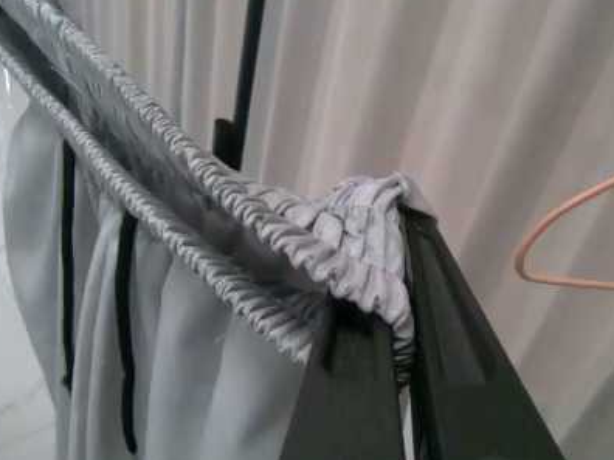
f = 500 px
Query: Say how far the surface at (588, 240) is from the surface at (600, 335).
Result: 21.5 cm
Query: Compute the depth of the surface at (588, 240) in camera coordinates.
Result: 101.3 cm
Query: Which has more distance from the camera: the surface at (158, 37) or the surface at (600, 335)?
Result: the surface at (158, 37)
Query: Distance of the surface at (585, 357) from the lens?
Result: 108.3 cm
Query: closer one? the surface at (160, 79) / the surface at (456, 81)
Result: the surface at (456, 81)
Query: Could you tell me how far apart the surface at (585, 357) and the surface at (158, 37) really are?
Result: 190.6 cm
